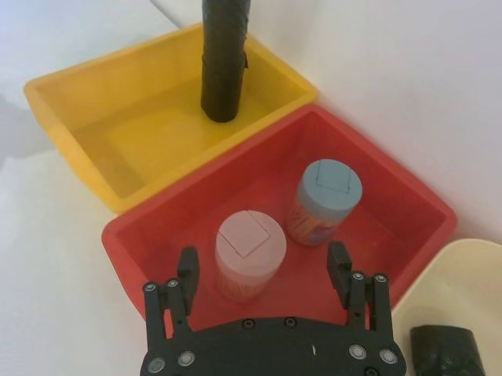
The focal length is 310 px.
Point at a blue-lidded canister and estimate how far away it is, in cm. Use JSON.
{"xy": [330, 188], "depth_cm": 24.5}
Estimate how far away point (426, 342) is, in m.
0.239
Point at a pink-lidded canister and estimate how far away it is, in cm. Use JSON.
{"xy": [249, 238], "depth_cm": 21.4}
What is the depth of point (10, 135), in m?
0.331
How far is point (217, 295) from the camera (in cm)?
26.9
